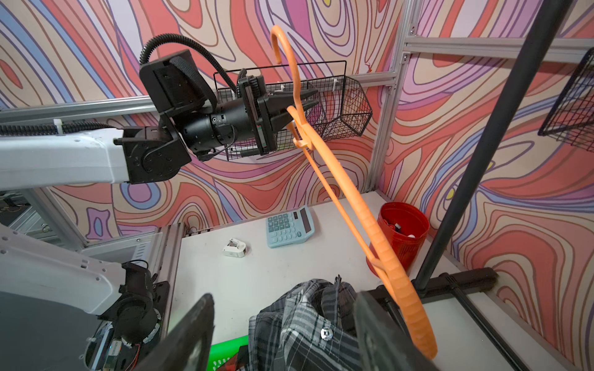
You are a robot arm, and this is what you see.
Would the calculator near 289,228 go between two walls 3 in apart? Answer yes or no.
No.

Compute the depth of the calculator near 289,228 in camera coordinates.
63.7 cm.

